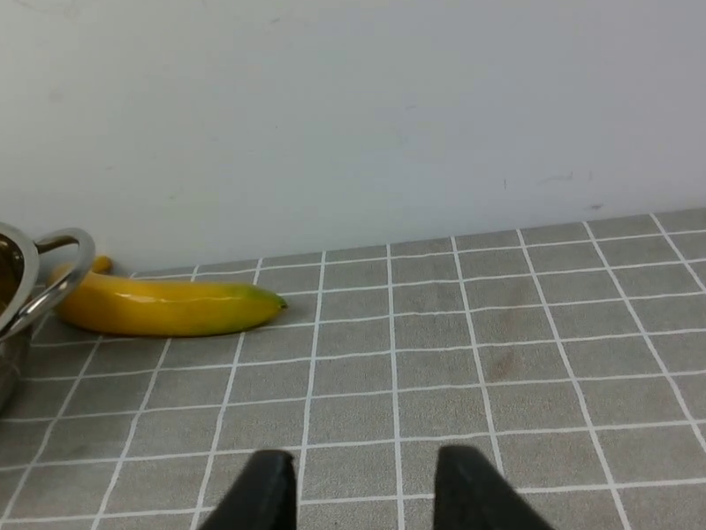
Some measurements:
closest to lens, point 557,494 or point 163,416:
point 557,494
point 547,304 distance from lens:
0.49 meters
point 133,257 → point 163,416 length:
0.19 meters
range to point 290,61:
0.52 meters
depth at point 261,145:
0.55 meters
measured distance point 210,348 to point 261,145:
0.15 meters
